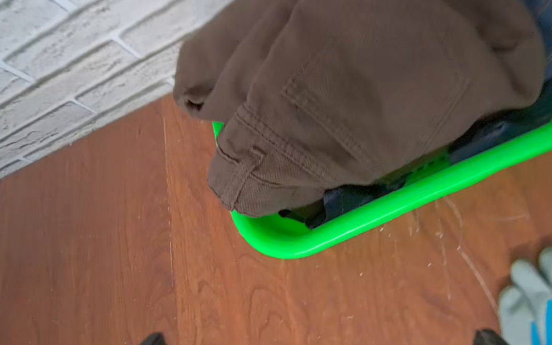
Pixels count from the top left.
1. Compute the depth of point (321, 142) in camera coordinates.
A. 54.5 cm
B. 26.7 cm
B. 26.7 cm
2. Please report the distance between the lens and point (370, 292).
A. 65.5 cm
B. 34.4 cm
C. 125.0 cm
B. 34.4 cm
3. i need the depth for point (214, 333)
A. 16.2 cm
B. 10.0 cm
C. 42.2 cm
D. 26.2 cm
C. 42.2 cm
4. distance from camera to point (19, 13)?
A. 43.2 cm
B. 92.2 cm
A. 43.2 cm
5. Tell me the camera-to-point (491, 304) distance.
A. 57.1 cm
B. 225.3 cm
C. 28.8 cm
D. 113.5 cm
C. 28.8 cm
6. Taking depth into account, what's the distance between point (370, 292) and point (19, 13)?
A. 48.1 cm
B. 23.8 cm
A. 48.1 cm
